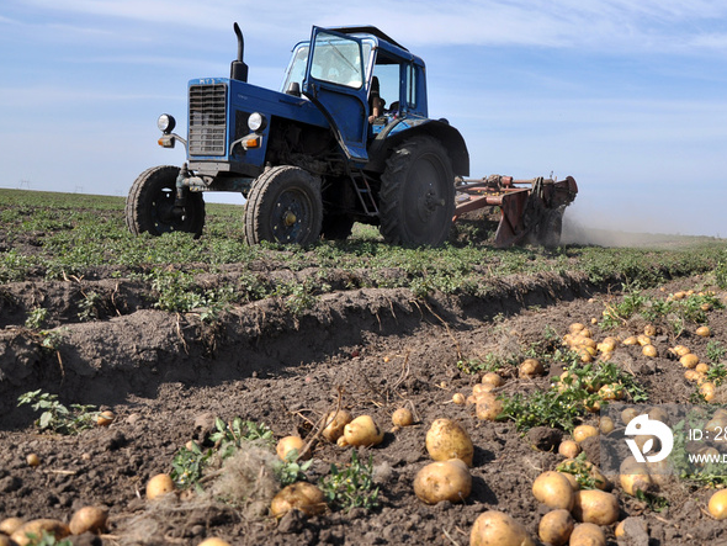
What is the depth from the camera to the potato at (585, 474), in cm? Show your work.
Opposite edges: (565, 459), (606, 490)
True size parallel to the image plane ≈ 22.2 cm
Size in pixels = √((606 - 565)² + (490 - 459)²) = 51 px
Focal length ≈ 660 px
Depth = focal length · true size / size in pixels = 660 · 22.2 / 51 = 287.3 cm
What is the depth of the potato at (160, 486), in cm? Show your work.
Opposite edges: (145, 493), (173, 481)
True size parallel to the image plane ≈ 12.0 cm
Size in pixels = √((173 - 145)² + (493 - 481)²) = 30 px
Depth = focal length · true size / size in pixels = 660 · 12.0 / 30 = 264.0 cm
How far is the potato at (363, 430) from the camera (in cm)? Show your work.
Opposite edges: (343, 433), (383, 433)
True size parallel to the image plane ≈ 19.0 cm
Size in pixels = 383 - 343 = 40 px
Depth = focal length · true size / size in pixels = 660 · 19.0 / 40 = 313.5 cm
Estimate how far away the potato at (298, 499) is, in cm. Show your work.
Opposite edges: (270, 508), (326, 503)
True size parallel to the image plane ≈ 20.3 cm
Size in pixels = √((326 - 270)² + (508 - 503)²) = 56 px
Depth = focal length · true size / size in pixels = 660 · 20.3 / 56 = 239.2 cm
